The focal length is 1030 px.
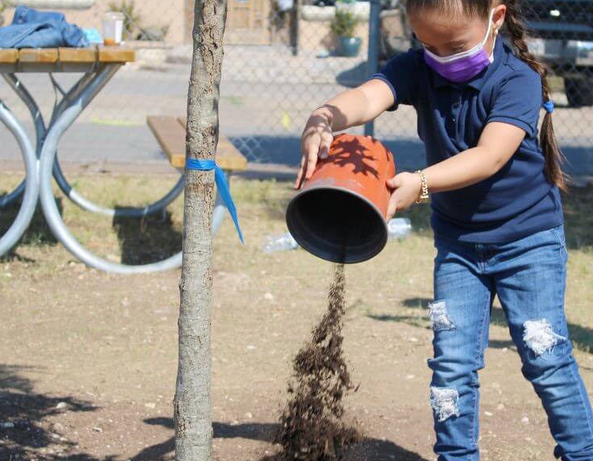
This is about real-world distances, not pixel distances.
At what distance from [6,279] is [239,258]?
1281mm

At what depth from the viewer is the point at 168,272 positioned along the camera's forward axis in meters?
5.52

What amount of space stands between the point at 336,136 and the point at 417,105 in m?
0.49

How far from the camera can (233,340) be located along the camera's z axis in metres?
4.50

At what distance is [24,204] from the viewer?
5.30 m

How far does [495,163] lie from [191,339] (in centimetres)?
85

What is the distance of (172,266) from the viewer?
5.43 m

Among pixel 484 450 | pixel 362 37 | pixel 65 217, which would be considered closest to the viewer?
pixel 484 450

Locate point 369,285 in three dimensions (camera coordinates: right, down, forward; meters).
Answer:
(0.38, 0.29, 5.45)

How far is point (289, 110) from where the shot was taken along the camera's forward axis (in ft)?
43.8

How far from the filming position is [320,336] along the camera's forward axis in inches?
111

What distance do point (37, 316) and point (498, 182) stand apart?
2.69 metres

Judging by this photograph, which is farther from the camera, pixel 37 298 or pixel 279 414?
pixel 37 298

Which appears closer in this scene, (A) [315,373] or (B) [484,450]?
(A) [315,373]

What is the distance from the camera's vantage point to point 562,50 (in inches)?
528

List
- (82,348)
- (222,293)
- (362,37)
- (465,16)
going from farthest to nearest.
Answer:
(362,37) → (222,293) → (82,348) → (465,16)

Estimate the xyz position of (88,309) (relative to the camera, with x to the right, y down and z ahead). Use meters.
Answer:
(-0.99, 0.37, 4.89)

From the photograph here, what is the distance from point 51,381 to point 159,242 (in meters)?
2.22

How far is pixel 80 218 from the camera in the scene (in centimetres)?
639

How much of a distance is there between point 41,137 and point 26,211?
758mm

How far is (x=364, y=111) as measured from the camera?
8.91 ft

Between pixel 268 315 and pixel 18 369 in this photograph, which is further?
pixel 268 315

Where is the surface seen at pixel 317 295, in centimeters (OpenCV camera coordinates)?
(11, 33, 521)
